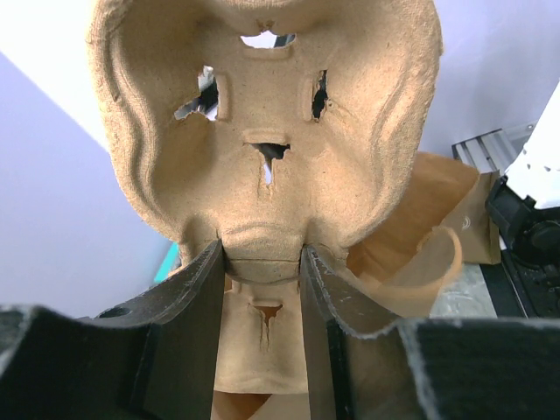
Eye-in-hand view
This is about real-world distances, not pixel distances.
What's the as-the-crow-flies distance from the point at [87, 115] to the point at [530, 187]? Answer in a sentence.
The distance from the point at [87, 115] to the point at [530, 187] is 82.1 centimeters.
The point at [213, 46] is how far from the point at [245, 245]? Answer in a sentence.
The point at [245, 245] and the point at [213, 46] sit about 7.7 centimeters from each other.
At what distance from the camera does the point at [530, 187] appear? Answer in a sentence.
Looking through the camera, the point at [530, 187] is about 39.7 centimeters away.
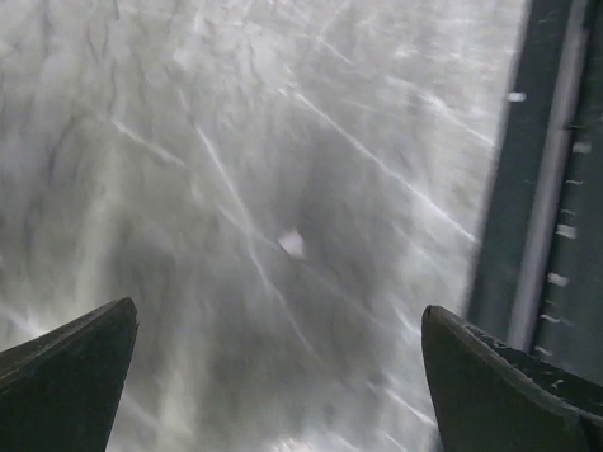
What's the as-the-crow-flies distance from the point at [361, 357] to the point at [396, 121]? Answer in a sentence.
The distance from the point at [361, 357] to the point at [396, 121] is 9.4 centimeters.
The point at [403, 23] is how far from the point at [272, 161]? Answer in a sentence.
The point at [272, 161] and the point at [403, 23] sit about 8.0 centimeters from each other.
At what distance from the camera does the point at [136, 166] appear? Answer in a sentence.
Looking through the camera, the point at [136, 166] is about 18.0 centimeters away.
